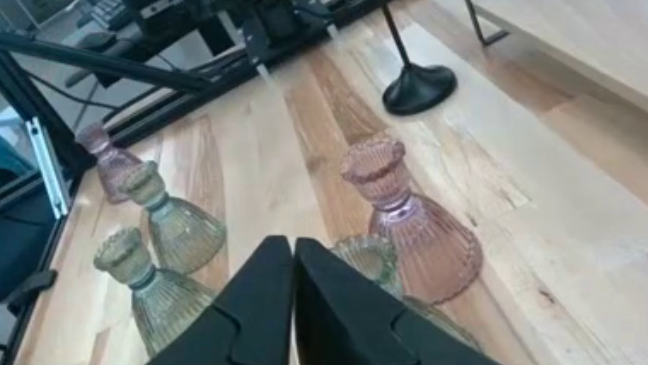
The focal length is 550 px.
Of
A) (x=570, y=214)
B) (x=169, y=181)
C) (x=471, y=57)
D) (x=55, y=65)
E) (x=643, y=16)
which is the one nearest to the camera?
(x=570, y=214)

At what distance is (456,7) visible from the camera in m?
0.655

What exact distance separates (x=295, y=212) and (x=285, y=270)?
1.286ft

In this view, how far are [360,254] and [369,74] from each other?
0.386 m

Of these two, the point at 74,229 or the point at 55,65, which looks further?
the point at 55,65

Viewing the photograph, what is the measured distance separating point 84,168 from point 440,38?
0.532 meters

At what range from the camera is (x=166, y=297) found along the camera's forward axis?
1.294ft

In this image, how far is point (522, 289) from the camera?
0.330 metres

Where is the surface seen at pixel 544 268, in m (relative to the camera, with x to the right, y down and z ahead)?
(0.122, 0.048, 0.334)

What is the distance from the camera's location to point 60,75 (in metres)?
0.740

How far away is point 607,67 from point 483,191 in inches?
4.24

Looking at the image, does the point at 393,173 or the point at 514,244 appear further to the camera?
the point at 514,244

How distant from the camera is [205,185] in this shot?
0.589 meters

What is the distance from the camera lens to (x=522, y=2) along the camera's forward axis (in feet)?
1.597

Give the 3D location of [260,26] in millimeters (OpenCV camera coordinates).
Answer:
(-93, -225, 784)

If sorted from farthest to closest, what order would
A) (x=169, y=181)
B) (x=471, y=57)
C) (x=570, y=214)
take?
(x=169, y=181) > (x=471, y=57) > (x=570, y=214)

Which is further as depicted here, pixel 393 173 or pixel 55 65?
pixel 55 65

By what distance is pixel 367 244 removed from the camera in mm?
275

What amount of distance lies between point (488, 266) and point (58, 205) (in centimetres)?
57.8

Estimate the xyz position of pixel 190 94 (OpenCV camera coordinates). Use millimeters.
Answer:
(-198, -129, 791)

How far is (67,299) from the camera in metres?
0.530

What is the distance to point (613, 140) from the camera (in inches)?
15.28

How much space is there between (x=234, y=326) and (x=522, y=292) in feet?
0.950
